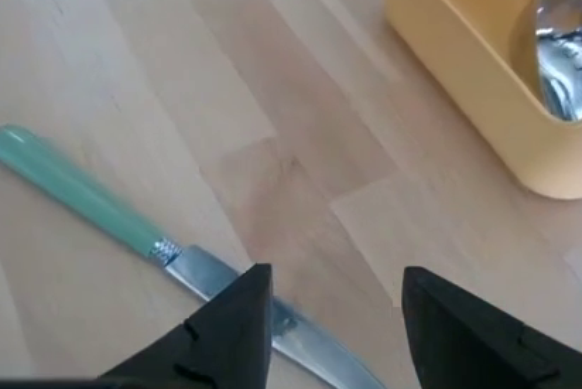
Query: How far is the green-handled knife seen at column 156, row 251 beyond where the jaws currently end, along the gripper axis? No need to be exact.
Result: 3 inches
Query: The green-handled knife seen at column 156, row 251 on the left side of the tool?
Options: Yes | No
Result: Yes
